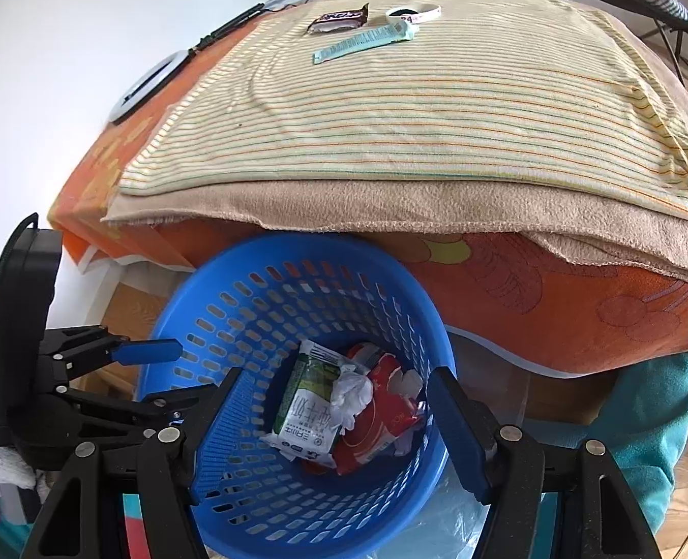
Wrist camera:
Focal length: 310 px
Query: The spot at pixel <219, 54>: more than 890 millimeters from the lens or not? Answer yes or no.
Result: No
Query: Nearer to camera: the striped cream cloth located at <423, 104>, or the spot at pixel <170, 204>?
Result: The striped cream cloth located at <423, 104>
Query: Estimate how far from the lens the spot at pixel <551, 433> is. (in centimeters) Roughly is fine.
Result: 30 centimeters
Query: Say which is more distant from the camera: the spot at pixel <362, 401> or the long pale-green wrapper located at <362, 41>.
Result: The spot at pixel <362, 401>
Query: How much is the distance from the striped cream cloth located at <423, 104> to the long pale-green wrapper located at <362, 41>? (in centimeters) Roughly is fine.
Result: 13 centimeters
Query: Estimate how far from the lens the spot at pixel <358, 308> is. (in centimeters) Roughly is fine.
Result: 32 centimeters
